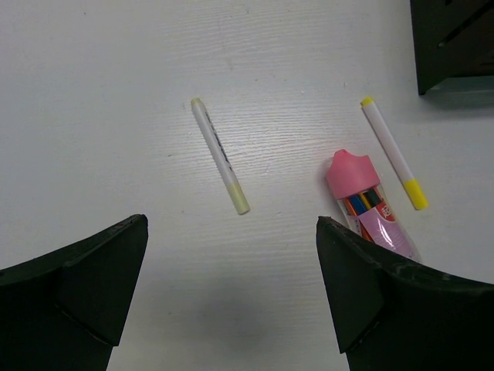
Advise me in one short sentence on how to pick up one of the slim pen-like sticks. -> Grip it gently across its narrow width near the middle so that it stays balanced and doesn't roll.
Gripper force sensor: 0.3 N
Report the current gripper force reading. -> 0.3 N
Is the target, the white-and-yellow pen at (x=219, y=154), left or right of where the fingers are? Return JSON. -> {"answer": "left"}
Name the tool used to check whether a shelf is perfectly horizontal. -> A spirit level
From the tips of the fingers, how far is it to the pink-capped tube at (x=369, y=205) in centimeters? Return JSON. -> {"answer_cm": 16.1}
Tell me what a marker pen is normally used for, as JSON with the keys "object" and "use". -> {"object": "marker pen", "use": "writing or drawing"}
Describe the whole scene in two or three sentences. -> A pale tabletop is seen from above, with two dark gripper fingers reaching in from the bottom of the view. Two slim, light-coloured sticks with yellowish ends lie on the surface, and beside one of them is a pink-topped container with colourful items showing inside. A dark object fills the top right corner.
